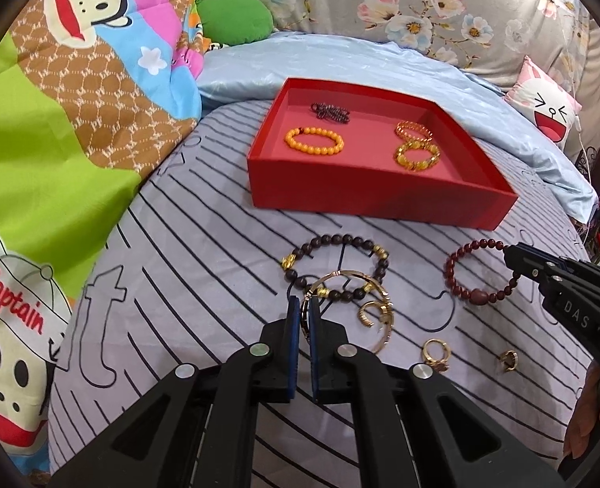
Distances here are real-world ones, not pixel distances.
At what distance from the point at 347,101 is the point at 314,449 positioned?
405 mm

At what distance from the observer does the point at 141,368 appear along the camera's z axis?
0.114 metres

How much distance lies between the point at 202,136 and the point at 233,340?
0.836 ft

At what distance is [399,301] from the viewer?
0.501 ft

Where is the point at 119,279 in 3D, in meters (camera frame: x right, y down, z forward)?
(-0.139, 0.028, 0.148)

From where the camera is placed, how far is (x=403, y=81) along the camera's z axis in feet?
1.330

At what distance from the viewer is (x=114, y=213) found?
0.604 ft

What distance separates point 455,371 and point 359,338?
7.4cm

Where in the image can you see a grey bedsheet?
[209, 259]

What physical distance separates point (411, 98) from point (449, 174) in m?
0.156

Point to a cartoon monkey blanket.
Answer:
(85,42)

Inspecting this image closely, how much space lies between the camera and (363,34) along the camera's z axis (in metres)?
0.756

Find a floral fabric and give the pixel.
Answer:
(441, 18)

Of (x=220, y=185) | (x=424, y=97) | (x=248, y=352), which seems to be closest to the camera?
(x=248, y=352)

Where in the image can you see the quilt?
[10, 298]

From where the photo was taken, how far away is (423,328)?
141 mm

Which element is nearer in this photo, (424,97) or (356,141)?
(356,141)

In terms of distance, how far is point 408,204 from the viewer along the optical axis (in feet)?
0.589

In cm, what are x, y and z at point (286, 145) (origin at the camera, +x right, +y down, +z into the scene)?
(-1.6, -11.1, 25.8)

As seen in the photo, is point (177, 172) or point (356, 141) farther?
point (356, 141)

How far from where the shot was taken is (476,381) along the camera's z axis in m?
0.114

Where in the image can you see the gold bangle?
(354, 298)
